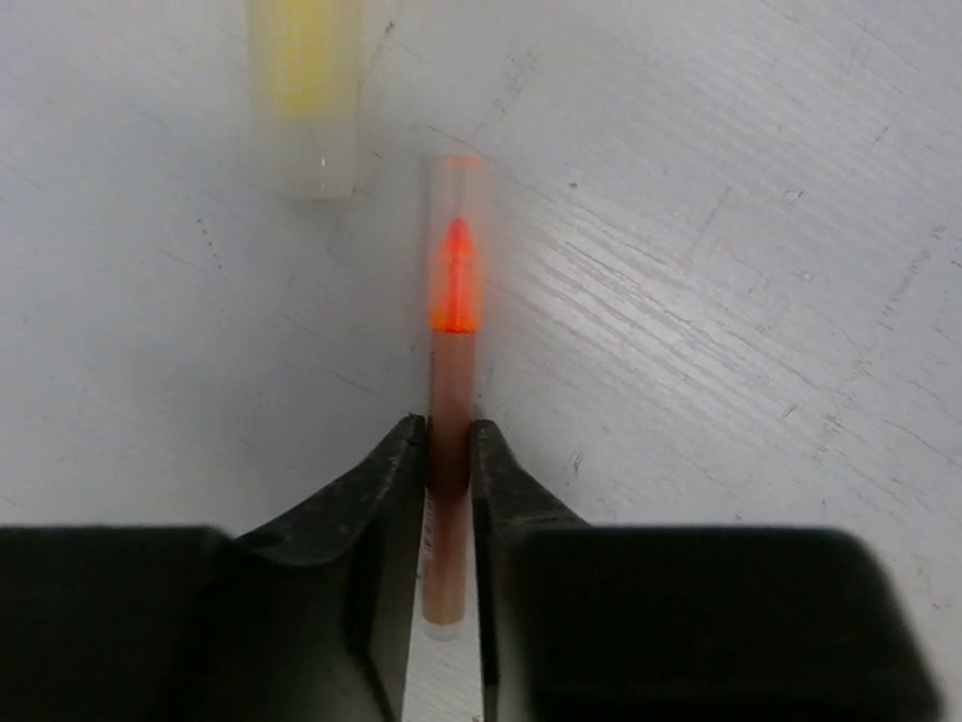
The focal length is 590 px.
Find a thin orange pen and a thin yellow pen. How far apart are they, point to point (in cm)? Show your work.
Thin orange pen: pixel (453, 324), depth ≈ 14.2 cm
Thin yellow pen: pixel (308, 91), depth ≈ 13.4 cm
Gap in the image plane ≈ 6.2 cm
Depth gap = 14.2 - 13.4 = 0.8 cm
Straight-line distance = sqrt(gap in the image plane^2 + depth gap^2) = sqrt(6.2^2 + 0.8^2) = 6.3 cm
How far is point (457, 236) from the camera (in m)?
0.142
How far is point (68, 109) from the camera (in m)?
0.138
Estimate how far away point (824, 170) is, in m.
0.138
